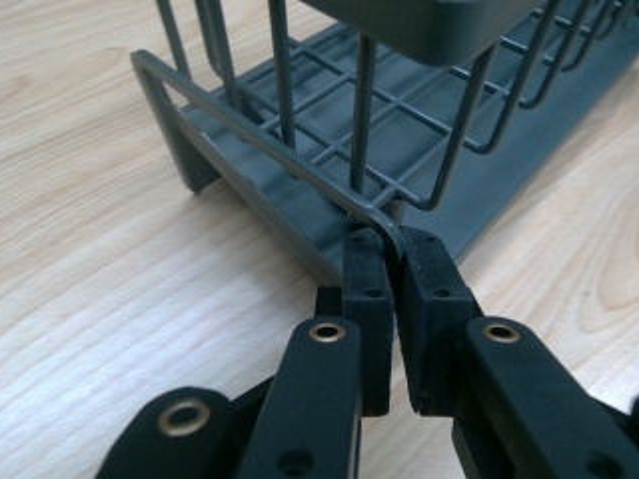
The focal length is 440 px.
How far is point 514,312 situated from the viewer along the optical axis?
14.8 cm

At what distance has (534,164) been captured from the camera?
0.533ft

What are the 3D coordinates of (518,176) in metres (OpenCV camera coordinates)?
(0.075, -0.024, 0.159)

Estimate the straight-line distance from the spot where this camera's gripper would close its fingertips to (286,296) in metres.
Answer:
0.047

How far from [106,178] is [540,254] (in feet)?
0.551

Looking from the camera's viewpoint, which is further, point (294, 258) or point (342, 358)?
point (294, 258)

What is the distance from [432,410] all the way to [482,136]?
0.122 m

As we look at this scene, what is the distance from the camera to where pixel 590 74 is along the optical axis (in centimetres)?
19.4

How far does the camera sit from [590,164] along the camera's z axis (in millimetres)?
186

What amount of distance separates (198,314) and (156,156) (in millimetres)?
71

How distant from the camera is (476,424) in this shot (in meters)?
0.068

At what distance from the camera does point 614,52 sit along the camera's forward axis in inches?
8.06

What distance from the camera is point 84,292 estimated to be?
0.479 ft

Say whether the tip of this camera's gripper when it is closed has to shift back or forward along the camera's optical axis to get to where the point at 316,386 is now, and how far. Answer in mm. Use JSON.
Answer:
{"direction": "back", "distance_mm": 55}

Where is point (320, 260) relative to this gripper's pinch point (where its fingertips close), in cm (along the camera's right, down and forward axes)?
(-1.6, -0.2, 0.3)

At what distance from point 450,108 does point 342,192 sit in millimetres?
97

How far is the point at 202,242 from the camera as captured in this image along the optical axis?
15.8 cm

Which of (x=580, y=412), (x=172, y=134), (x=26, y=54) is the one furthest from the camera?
(x=26, y=54)

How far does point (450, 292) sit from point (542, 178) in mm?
133

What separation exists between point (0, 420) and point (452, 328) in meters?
0.128

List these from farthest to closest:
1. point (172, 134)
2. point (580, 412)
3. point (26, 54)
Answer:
1. point (26, 54)
2. point (172, 134)
3. point (580, 412)

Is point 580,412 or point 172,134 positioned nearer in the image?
point 580,412

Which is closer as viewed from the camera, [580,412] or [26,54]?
[580,412]

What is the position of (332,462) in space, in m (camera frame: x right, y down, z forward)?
(0.001, 0.024, 0.046)

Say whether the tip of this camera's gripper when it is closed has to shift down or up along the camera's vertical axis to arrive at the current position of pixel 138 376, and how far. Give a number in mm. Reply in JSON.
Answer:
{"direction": "down", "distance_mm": 34}

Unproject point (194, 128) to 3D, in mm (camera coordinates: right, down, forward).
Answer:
(-37, -33, 130)

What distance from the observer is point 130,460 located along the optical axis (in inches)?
2.00
